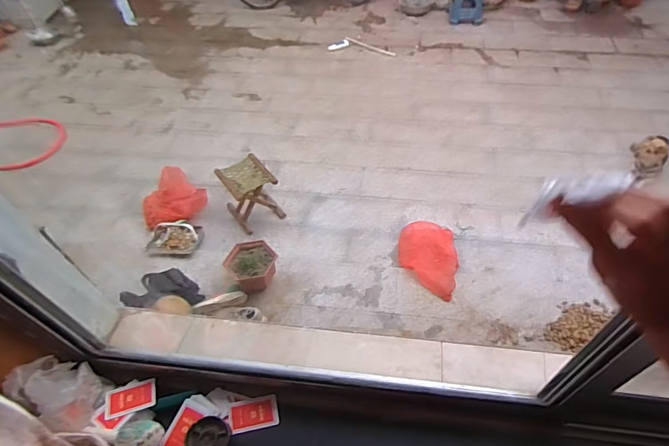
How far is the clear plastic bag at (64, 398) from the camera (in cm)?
68.2
